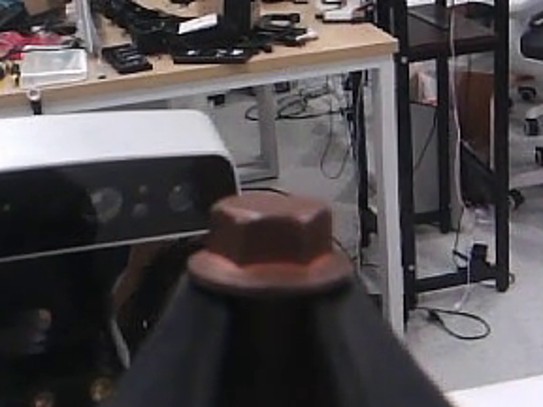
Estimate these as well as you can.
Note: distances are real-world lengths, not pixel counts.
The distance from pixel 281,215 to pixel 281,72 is 5.4 ft.
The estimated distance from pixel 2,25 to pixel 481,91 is 4.0 ft.
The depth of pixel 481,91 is 8.0 ft.
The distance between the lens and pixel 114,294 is 0.7 ft.
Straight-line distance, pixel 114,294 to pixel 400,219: 6.2 ft.
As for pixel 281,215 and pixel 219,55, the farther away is pixel 219,55.
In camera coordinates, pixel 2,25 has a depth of 6.4 ft.
